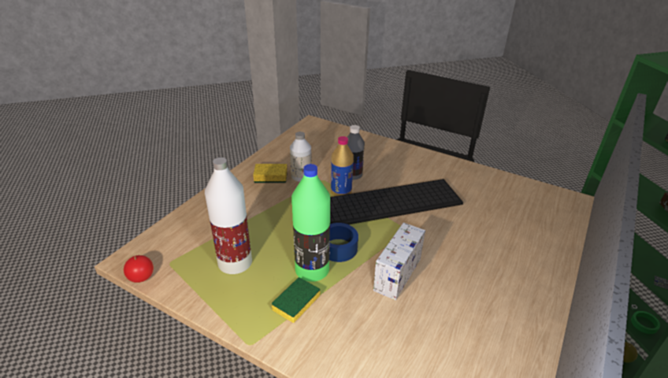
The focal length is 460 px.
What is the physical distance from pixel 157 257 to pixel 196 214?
0.19 meters

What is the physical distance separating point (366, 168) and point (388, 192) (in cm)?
17.1

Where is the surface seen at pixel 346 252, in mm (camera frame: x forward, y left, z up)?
(1201, -32, -164)

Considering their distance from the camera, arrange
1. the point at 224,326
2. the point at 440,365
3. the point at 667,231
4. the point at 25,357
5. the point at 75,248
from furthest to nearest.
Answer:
the point at 75,248
the point at 25,357
the point at 667,231
the point at 224,326
the point at 440,365

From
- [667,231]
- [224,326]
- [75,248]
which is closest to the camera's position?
[224,326]

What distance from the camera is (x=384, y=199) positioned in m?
1.41

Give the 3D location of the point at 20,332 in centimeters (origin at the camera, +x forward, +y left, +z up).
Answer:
(204.6, 138.3, -63.3)

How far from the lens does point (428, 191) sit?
1.45 meters

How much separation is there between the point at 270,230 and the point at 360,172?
378 millimetres

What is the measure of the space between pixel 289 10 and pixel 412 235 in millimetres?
1822

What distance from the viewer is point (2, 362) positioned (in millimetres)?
1926

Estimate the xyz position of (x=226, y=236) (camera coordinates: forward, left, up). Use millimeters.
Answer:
(1104, 255, -113)

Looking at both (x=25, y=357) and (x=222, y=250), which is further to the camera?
(x=25, y=357)

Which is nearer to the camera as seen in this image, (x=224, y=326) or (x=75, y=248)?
(x=224, y=326)

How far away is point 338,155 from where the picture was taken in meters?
1.37

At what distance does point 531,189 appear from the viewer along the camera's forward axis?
4.921 ft

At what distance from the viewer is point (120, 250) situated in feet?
4.07

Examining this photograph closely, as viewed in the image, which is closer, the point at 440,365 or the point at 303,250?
the point at 440,365

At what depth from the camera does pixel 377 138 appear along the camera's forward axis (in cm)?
175.7

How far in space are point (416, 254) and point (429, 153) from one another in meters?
0.60

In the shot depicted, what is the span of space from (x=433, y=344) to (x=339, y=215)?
0.47 meters

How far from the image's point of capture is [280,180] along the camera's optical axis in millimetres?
1502

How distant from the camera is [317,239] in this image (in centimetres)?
108.3
